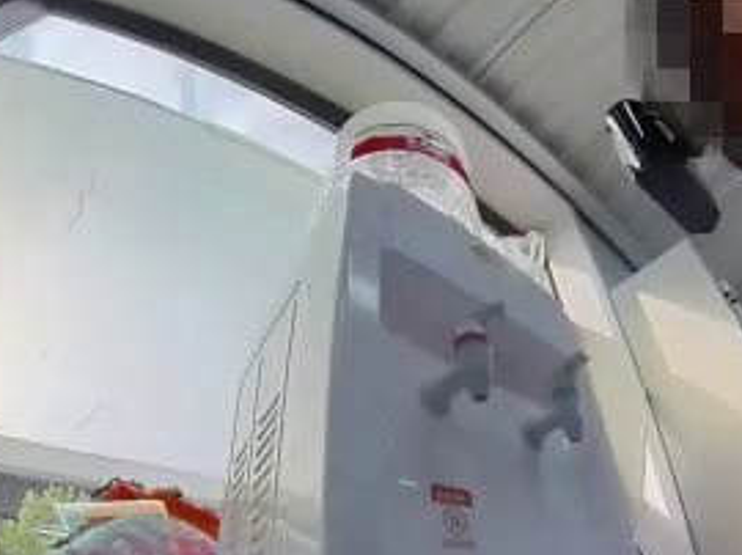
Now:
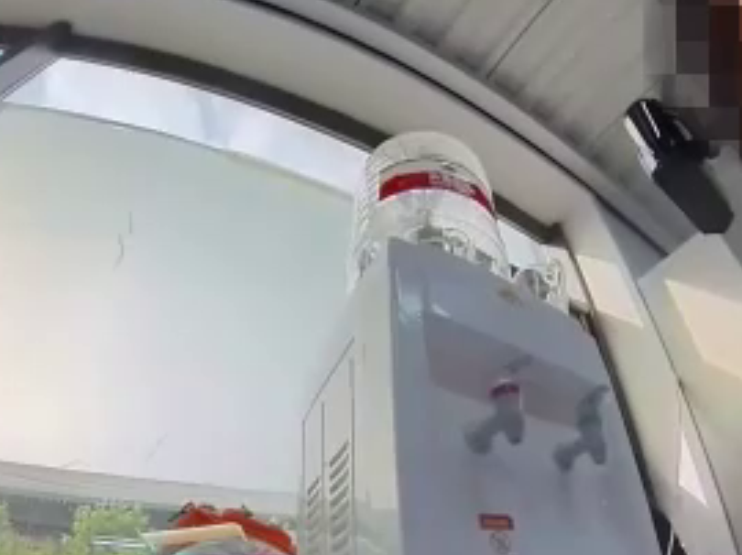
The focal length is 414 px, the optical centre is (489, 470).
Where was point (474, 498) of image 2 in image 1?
[426, 467]
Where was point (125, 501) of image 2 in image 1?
[56, 476]
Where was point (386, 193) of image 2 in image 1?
[358, 153]
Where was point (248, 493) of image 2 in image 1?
[182, 473]
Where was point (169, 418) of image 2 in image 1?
[107, 388]
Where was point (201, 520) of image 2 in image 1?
[125, 496]
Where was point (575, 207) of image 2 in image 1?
[553, 216]
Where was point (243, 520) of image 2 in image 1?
[170, 499]
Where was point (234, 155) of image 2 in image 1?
[213, 128]
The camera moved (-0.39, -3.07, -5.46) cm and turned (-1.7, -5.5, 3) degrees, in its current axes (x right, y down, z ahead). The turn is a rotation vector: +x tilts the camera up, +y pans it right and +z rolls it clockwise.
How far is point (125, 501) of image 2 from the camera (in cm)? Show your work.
Same point in image 1: (56, 476)
Lens distortion: too large to triangulate
Estimated depth ≈ 58.5 cm
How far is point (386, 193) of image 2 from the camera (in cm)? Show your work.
Same point in image 1: (358, 153)
Lens distortion: too large to triangulate
Estimated depth ≈ 51.3 cm
